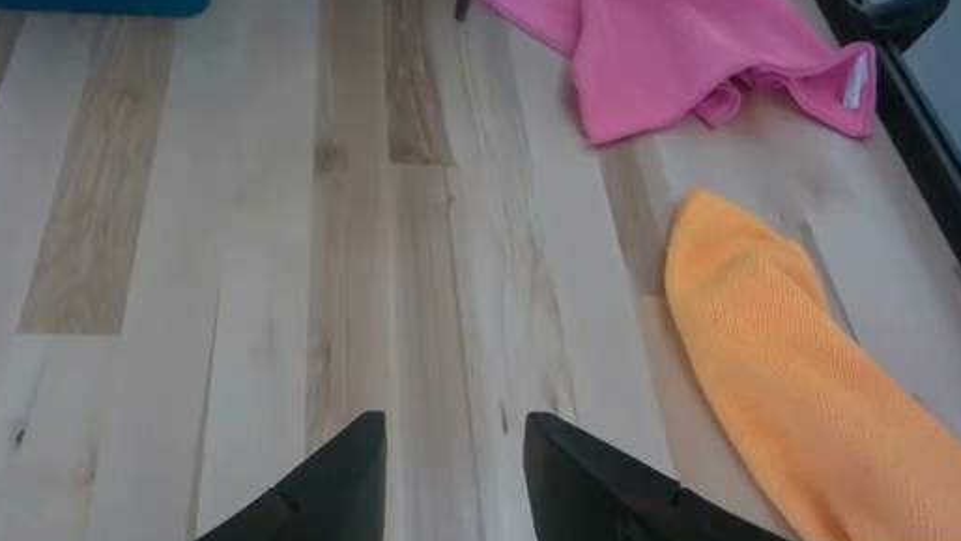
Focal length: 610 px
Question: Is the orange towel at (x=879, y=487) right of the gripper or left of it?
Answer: Going by the photo, right.

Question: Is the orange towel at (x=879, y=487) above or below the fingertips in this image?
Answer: The orange towel at (x=879, y=487) appears below the fingertips in the image.

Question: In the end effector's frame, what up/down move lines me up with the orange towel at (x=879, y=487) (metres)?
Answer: It's 0.096 metres down in the gripper's frame.

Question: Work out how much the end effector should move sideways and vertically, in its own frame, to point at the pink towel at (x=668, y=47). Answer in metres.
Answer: Move 0.174 metres to the right and 0.091 metres up.

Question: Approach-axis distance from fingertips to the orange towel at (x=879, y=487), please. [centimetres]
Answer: 12.0 centimetres forward.

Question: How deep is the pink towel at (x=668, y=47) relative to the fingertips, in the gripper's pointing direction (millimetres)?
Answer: Close to 360 millimetres.

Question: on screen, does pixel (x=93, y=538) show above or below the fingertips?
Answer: Pixel (x=93, y=538) appears below the fingertips in the picture.

